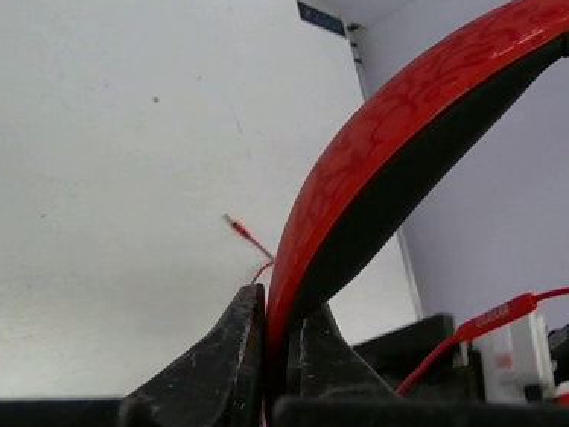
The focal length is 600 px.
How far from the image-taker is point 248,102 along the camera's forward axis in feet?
2.366

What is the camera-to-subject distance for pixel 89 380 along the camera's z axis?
481 mm

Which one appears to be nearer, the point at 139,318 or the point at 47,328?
the point at 47,328

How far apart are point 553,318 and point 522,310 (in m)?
0.519

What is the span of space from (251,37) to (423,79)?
695 mm

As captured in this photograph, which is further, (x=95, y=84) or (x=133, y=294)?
(x=95, y=84)

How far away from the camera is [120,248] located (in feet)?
1.768

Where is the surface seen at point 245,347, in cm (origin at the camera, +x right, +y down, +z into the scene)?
(-0.7, 2.3, 10.1)

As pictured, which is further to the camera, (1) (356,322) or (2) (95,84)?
(1) (356,322)

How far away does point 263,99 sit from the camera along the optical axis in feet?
2.444

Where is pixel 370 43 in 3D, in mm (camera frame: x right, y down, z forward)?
(143, -282, 995)

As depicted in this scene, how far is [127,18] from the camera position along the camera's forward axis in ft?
2.051

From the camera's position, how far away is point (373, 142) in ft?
0.334

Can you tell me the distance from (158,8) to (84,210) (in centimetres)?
26.3

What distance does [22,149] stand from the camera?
1.646 ft

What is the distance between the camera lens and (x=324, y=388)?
8.3cm

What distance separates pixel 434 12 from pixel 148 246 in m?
0.607

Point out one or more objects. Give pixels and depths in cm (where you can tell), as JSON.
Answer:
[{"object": "inline remote", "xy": [496, 313]}, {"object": "red-and-black headband", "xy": [410, 137], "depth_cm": 9.8}]
